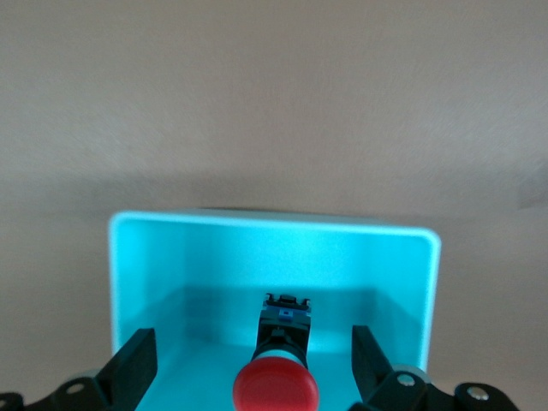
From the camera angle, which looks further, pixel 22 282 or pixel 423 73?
pixel 22 282

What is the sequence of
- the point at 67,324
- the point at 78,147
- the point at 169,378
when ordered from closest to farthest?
the point at 169,378, the point at 78,147, the point at 67,324

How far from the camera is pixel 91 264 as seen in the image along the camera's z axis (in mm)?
230

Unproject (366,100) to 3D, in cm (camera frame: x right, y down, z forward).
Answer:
(5.5, -6.6, 20.0)

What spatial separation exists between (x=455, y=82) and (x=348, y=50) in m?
0.067

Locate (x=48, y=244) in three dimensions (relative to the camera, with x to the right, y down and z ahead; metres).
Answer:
(-0.160, 0.025, 0.231)

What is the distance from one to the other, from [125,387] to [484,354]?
218 millimetres

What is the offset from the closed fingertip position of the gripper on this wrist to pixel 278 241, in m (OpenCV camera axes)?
(0.012, -0.041, 0.051)

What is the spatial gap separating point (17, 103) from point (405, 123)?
0.822ft

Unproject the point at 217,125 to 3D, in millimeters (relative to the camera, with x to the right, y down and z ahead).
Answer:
(-38, -53, 209)

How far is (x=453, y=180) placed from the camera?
203mm

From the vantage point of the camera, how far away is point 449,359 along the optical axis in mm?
220

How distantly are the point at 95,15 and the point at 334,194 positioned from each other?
0.187 m

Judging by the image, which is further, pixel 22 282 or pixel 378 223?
pixel 22 282

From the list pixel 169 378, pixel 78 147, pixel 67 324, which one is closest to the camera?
pixel 169 378

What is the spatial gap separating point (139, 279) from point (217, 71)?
0.428ft

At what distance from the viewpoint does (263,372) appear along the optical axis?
0.469 ft

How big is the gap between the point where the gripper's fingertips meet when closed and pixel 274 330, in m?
0.012

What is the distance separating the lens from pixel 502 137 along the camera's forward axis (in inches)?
7.76

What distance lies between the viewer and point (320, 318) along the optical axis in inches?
8.70

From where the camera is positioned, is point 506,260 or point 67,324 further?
point 67,324

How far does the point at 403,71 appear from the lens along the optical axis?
0.643 feet

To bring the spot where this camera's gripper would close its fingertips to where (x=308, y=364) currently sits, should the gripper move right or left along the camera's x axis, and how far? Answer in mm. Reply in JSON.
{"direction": "right", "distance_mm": 31}

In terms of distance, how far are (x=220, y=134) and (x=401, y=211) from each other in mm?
124

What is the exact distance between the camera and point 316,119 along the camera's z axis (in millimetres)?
204

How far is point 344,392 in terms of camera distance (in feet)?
0.627

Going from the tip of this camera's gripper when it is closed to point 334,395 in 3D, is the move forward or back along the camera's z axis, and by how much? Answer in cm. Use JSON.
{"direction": "forward", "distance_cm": 2.4}
